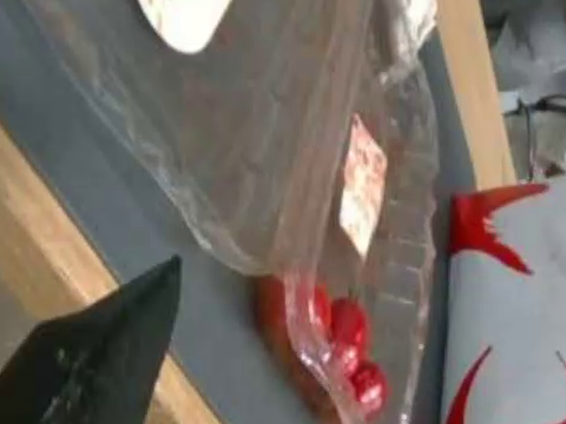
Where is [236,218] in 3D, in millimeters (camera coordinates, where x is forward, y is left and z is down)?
(209, 16, 2)

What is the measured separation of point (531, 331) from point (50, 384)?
0.319 metres

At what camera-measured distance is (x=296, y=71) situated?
25.3 centimetres

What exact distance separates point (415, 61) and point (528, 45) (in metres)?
1.907

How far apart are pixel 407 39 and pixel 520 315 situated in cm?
15.1

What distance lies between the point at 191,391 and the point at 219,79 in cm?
8.3

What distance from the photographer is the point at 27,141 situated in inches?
5.78

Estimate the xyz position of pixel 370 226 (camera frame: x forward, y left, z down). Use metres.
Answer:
(0.277, -0.043, 0.005)

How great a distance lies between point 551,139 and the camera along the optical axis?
7.428ft

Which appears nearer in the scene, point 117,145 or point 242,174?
point 117,145

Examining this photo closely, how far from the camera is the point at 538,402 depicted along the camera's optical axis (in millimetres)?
310

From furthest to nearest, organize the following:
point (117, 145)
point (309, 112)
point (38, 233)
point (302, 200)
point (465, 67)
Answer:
point (465, 67) → point (309, 112) → point (302, 200) → point (117, 145) → point (38, 233)

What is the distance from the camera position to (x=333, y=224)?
0.827 feet

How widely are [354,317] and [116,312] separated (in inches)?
5.50

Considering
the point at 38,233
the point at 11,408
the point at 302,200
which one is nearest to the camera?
the point at 11,408

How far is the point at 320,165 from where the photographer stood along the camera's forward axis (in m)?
0.225

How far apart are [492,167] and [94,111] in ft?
2.046

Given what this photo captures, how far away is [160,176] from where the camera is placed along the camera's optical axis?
183 mm

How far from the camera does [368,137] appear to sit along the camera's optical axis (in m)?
0.300

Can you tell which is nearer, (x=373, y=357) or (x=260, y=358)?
(x=260, y=358)

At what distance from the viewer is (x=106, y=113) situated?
16.8 centimetres

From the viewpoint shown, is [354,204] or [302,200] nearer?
[302,200]

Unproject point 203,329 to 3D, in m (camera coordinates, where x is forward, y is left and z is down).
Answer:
(0.191, 0.026, 0.029)
